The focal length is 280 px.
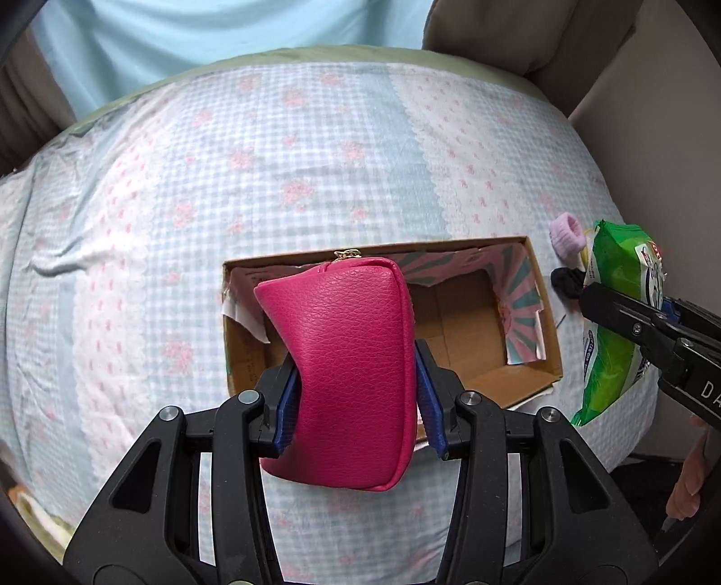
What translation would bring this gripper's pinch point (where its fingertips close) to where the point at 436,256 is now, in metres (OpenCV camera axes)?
(0.074, -0.055, 0.134)

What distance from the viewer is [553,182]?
0.436 meters

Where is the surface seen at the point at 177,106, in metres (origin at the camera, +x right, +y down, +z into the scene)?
(-0.366, -0.339, 0.384)

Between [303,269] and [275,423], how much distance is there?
18.1 cm

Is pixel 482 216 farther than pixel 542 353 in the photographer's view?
Yes

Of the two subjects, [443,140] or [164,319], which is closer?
[164,319]

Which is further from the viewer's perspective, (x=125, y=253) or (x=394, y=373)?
(x=125, y=253)

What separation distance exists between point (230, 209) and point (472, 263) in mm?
317

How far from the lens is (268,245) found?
0.332m

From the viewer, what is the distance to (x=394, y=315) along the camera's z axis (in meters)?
0.100

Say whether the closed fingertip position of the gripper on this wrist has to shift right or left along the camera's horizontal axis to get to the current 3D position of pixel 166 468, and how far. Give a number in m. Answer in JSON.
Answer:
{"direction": "left", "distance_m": 0.049}

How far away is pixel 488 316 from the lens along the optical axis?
1.102ft

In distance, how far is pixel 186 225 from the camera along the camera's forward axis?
1.061ft

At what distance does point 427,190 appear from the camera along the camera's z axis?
15.19 inches

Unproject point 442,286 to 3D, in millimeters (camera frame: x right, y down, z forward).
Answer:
(101, 12, 339)

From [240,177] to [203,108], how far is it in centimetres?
22.0

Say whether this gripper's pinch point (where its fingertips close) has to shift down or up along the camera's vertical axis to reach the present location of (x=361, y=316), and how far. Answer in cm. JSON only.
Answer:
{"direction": "up", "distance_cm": 2.1}

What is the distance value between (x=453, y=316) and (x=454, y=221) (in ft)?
0.450

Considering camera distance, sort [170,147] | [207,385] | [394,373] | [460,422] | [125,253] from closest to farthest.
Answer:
1. [460,422]
2. [394,373]
3. [207,385]
4. [125,253]
5. [170,147]

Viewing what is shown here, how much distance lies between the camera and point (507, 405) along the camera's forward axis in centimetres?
21.1

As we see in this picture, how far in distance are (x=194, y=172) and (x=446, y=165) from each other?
39.5 centimetres

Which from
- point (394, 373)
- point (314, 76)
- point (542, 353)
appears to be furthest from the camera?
point (314, 76)

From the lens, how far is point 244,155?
14.35 inches

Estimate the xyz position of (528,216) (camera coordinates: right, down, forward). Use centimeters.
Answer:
(28.2, -10.3, 40.1)

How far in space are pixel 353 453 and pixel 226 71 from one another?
2.138 feet

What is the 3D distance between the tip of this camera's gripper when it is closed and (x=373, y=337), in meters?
0.035

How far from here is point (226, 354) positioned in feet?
0.642
